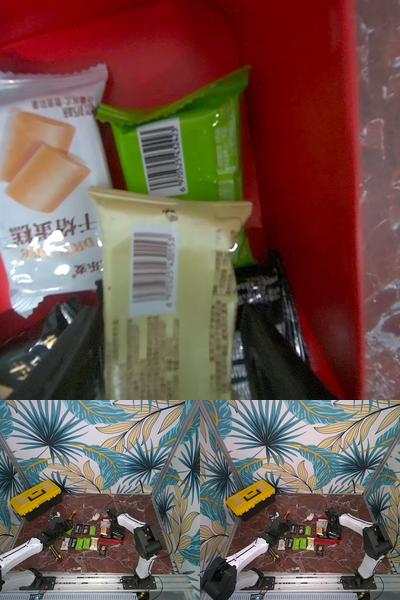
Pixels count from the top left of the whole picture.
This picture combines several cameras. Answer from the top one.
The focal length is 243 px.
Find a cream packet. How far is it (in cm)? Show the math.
Pixel: (166, 236)
Edge pixels: (104, 293), (236, 306)
Size in the image = sqrt((236 - 104)^2 + (306 - 293)^2) = 133 px
Actual size: about 4.3 cm
Distance = focal length * actual size / size in the image = 243 * 4.3 / 133 = 7.9 cm
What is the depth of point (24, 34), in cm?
8.4
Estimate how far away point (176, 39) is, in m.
0.091
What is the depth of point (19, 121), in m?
0.080
